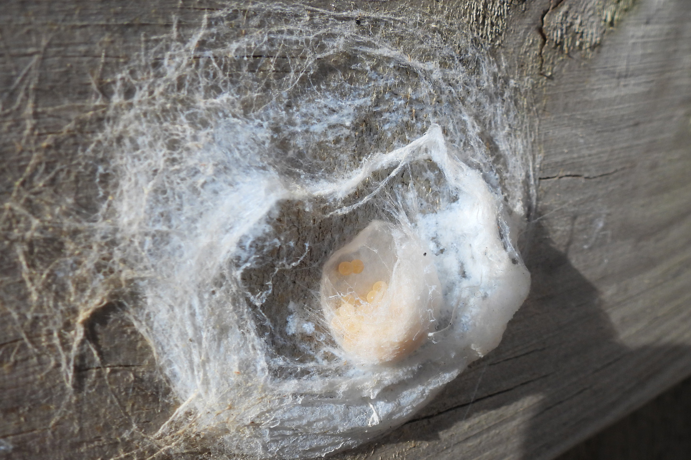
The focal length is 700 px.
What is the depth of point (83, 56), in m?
0.04
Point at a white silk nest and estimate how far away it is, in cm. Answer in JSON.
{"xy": [307, 205], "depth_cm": 4.6}
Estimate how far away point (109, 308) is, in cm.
4.0
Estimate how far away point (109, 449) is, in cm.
4.1
